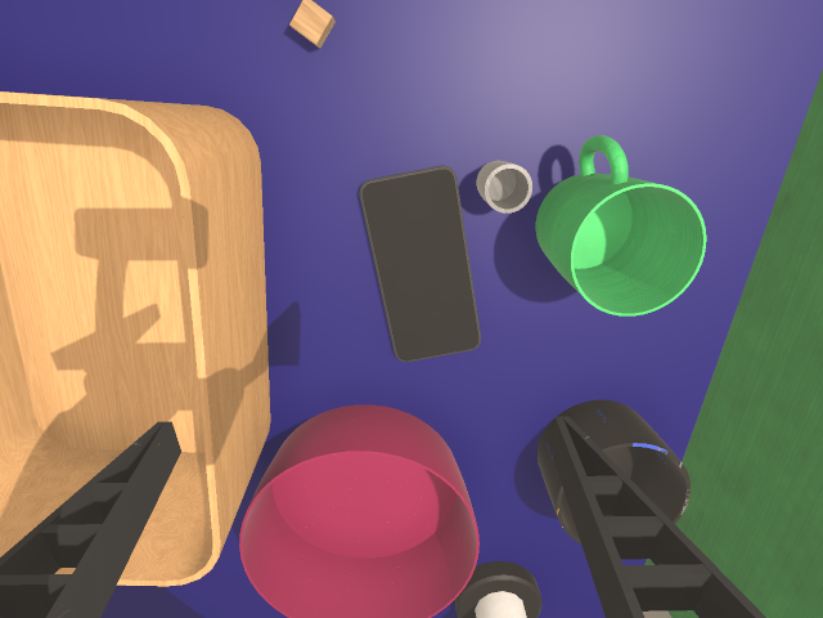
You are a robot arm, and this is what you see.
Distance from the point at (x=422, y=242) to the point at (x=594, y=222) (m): 0.14 metres
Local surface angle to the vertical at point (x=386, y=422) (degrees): 6°
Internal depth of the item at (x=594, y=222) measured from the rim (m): 0.09 metres
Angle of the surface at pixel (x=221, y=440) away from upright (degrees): 0°
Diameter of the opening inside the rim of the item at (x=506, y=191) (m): 0.03 metres
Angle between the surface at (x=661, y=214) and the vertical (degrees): 2°
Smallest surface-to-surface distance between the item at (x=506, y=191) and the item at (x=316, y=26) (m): 0.14 metres
